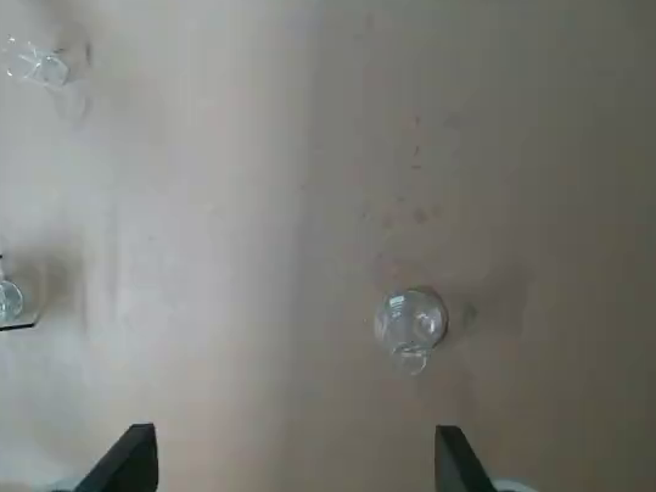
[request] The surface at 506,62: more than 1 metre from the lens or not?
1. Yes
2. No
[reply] 2.
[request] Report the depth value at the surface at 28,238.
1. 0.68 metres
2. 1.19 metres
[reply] 1.
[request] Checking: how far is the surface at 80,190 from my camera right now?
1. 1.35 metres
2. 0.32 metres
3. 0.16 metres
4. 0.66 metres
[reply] 4.
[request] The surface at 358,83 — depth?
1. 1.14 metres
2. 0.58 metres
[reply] 2.
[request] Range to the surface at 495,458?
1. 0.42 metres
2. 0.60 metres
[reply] 2.
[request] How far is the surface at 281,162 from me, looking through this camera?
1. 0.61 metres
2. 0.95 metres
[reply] 1.
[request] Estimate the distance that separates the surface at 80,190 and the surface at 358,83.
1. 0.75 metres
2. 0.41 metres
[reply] 2.
